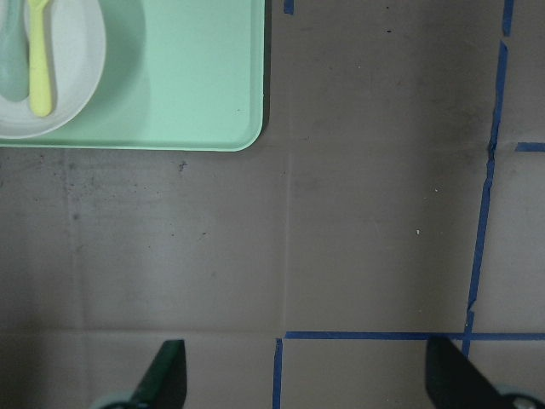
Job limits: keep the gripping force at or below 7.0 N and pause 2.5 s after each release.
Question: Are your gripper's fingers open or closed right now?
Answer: Open, spread apart

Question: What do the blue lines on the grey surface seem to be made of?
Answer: They seem to be strips of adhesive tape.

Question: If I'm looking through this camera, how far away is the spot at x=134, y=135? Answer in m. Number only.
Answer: 0.439

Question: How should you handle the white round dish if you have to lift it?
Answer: Grip it by the rim and keep it level so the things resting on it don't slide off.

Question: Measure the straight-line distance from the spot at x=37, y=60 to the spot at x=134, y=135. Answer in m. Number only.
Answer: 0.123

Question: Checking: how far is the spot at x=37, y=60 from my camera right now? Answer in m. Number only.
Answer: 0.415

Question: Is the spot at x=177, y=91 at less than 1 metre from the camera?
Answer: Yes

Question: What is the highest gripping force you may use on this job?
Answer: You may use a gripping force of up to 7.0 N.

